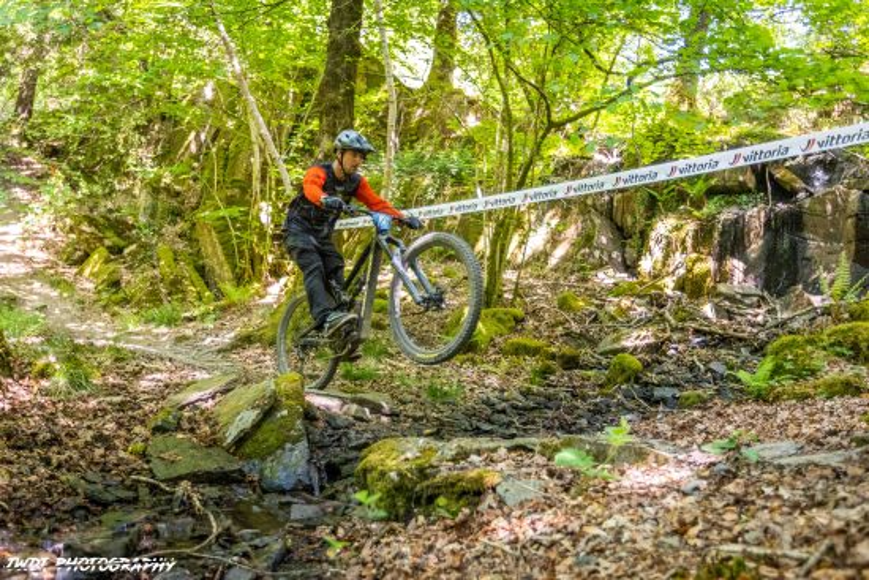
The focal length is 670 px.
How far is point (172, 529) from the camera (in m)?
4.379
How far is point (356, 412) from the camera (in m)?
6.727
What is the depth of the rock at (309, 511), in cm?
480.5
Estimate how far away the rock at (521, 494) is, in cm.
400.4
